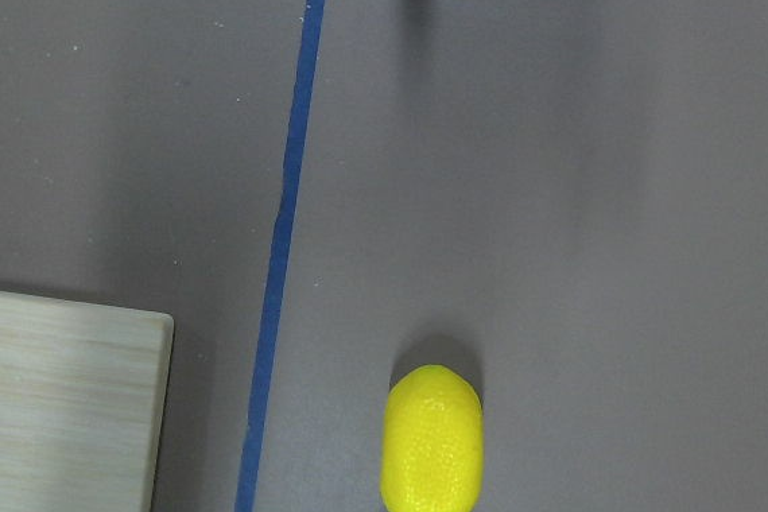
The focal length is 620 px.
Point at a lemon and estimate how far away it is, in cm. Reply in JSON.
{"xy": [433, 418], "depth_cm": 30.3}
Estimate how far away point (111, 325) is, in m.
0.325
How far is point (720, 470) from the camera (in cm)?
34.8
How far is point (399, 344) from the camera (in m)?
0.343
